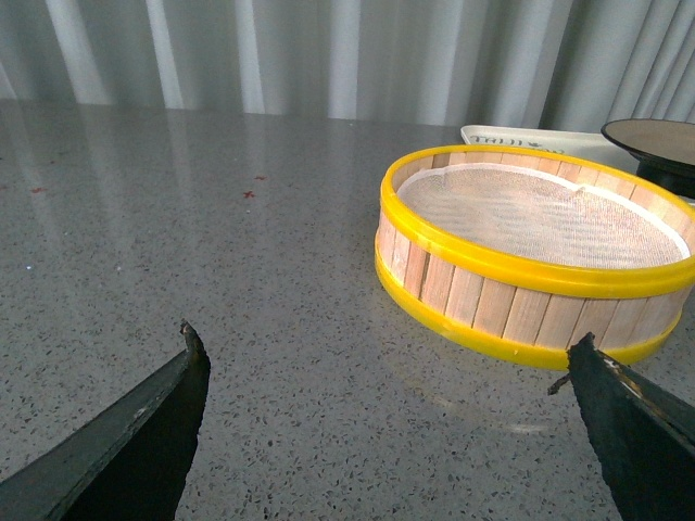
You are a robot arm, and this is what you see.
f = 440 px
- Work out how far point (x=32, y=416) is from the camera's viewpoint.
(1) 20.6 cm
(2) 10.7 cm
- (1) 20.6 cm
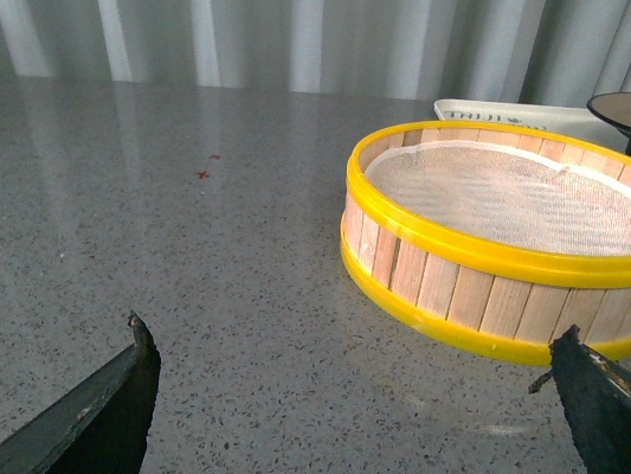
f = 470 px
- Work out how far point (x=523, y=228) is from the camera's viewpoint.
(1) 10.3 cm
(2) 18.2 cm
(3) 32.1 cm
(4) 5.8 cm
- (3) 32.1 cm
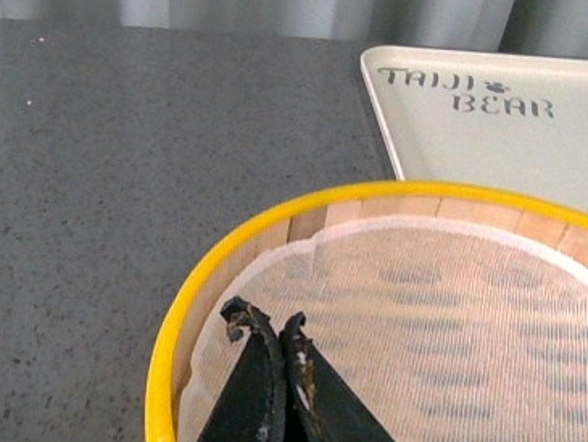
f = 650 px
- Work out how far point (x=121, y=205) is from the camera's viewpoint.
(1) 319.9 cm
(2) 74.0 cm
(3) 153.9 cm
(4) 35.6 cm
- (4) 35.6 cm
